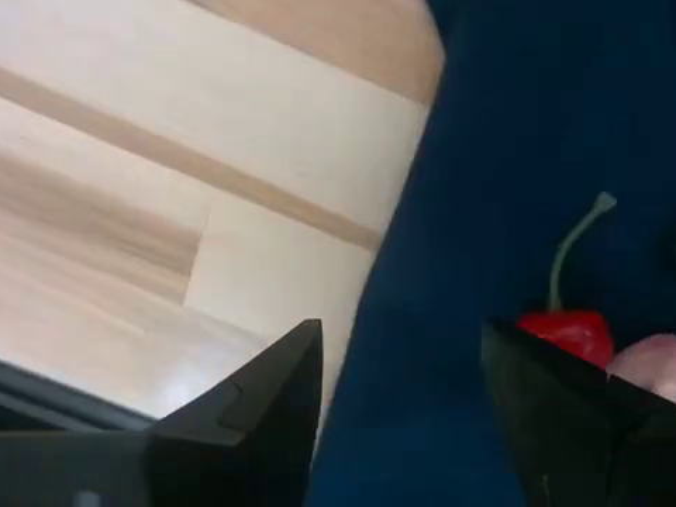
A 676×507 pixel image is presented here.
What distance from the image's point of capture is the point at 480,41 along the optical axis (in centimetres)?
10.2

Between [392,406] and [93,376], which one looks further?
[93,376]

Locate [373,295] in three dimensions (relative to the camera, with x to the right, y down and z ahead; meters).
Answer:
(0.011, 0.012, 0.133)

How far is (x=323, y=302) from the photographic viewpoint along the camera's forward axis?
145 millimetres

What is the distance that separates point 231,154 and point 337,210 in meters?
0.034

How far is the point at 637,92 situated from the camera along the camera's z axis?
101 millimetres

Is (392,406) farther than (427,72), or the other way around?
(392,406)

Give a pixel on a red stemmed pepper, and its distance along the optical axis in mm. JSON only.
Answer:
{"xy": [571, 327], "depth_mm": 117}

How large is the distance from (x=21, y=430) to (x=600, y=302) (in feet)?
0.701

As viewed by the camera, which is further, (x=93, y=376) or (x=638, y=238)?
(x=93, y=376)

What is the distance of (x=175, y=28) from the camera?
120 mm

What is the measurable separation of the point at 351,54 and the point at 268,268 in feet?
0.217

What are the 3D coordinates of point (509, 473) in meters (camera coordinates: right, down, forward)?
(0.059, 0.075, 0.152)

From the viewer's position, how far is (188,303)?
0.152 metres

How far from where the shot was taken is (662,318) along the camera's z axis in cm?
12.2

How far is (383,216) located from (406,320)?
0.102 ft

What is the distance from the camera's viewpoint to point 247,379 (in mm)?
74

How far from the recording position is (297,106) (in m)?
0.123
